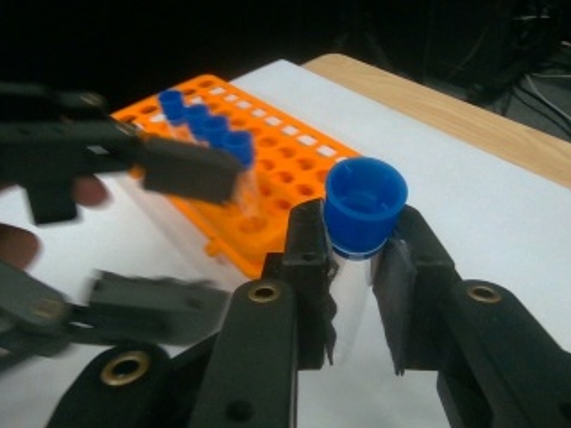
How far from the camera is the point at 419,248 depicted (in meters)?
0.076

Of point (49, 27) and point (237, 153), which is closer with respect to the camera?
point (237, 153)

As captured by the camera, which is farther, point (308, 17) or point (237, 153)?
point (308, 17)

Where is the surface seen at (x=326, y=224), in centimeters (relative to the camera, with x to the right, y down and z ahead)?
(0.9, 0.2, 8.3)

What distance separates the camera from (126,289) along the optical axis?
11.2 cm

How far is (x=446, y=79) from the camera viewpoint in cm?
145.7

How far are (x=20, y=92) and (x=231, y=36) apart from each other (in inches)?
46.23

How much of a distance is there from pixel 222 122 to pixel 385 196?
0.169 meters

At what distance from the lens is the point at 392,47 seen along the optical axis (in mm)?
1476

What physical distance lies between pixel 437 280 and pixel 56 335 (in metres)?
0.100

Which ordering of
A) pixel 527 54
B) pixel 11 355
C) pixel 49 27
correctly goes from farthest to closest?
pixel 527 54, pixel 49 27, pixel 11 355

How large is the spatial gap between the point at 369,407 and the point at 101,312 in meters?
0.167

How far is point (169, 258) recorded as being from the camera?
0.313 metres

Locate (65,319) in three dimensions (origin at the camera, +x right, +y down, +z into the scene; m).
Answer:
(-0.059, 0.029, 0.109)

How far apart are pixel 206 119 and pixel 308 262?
177mm

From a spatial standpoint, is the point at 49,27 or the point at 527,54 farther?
the point at 527,54

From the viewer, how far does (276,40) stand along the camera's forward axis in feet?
4.476

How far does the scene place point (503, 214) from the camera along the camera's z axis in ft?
0.989

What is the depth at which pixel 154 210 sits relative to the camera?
1.168ft

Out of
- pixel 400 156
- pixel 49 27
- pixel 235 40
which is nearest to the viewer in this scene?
pixel 400 156

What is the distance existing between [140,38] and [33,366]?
2.999 feet

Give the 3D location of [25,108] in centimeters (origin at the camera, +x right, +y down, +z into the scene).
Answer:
(-9.7, -4.0, 15.2)

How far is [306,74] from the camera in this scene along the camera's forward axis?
509 millimetres
